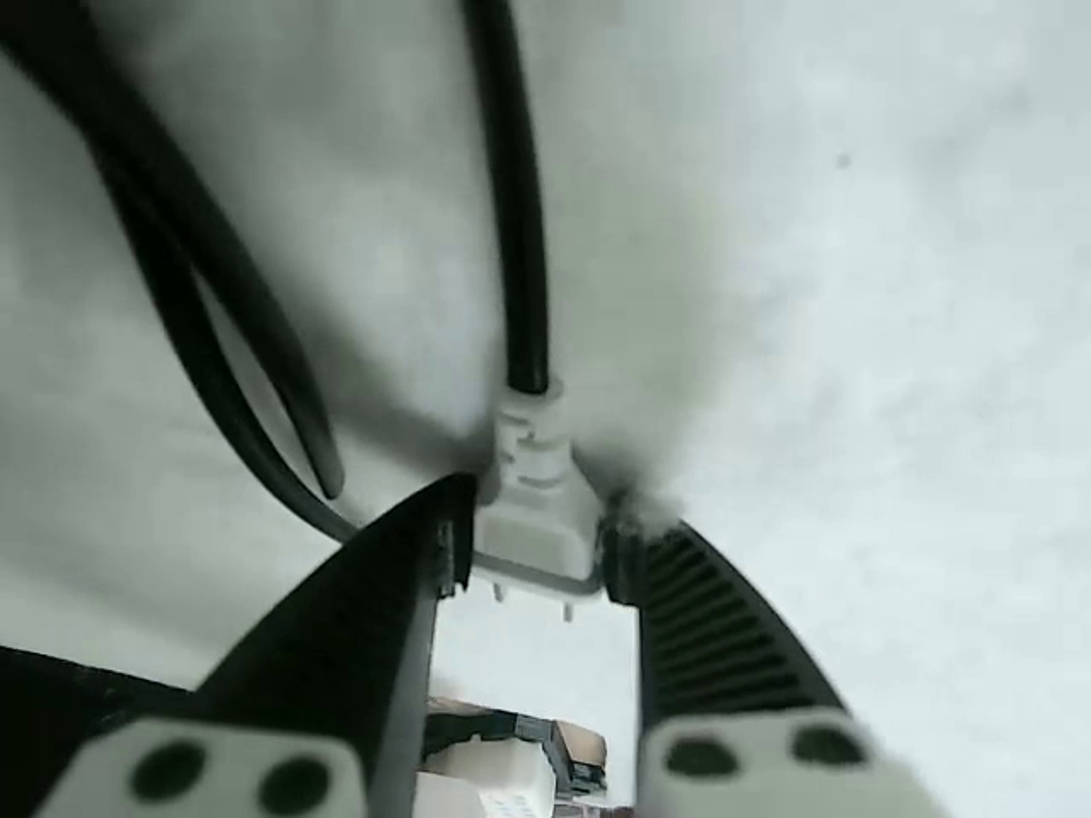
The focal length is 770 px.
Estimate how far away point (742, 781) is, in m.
0.073
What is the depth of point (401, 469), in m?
0.123
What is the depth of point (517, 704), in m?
0.215
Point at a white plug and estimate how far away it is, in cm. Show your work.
Pixel: (539, 510)
Edge pixels: (479, 498), (597, 498)
Size in the image = 597 - 479 = 118 px
Actual size ≈ 1.8 cm
Depth = focal length · actual size / size in the image = 770 · 1.8 / 118 = 11.7 cm
